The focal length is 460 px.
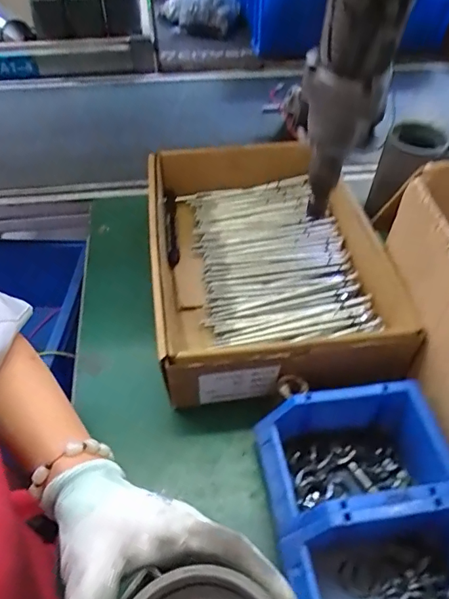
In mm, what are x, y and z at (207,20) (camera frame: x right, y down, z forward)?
(-44, -732, 1214)

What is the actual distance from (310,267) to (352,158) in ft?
1.254

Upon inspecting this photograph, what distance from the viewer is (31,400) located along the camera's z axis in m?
0.342

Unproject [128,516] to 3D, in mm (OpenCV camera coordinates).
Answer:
(-55, 124, 262)

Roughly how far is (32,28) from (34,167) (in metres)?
0.386

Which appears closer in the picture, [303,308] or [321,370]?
[321,370]

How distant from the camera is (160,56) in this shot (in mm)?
1138

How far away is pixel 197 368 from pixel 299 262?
0.242 m

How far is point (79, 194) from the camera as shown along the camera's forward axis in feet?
2.500

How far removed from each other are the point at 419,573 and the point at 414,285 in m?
0.261

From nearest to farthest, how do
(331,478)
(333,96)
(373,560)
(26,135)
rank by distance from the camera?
(333,96), (373,560), (331,478), (26,135)

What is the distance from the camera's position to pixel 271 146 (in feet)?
2.274

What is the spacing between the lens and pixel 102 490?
0.939 ft

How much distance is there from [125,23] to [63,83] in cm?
20.0

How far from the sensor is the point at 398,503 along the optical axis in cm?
36.7

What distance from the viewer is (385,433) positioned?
473 millimetres

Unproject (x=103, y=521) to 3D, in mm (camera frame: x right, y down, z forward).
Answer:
(-69, 127, 262)

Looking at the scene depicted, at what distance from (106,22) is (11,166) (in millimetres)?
413

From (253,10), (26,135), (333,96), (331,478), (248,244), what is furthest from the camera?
(253,10)

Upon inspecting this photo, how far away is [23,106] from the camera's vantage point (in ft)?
3.419

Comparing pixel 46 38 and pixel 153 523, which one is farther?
pixel 46 38

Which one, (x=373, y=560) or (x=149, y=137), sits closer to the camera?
(x=373, y=560)

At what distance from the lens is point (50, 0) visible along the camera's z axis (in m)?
1.052
